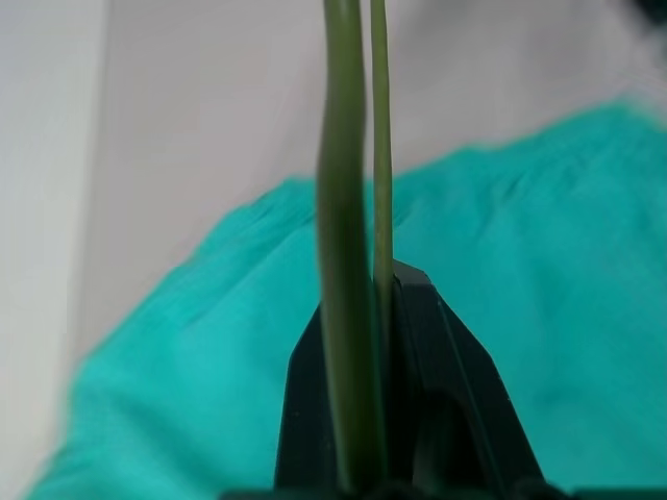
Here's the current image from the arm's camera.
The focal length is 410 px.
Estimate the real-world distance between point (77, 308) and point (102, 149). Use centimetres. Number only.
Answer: 12.4
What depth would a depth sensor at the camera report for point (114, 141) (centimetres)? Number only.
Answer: 30.2
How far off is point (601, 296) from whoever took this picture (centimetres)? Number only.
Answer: 17.2
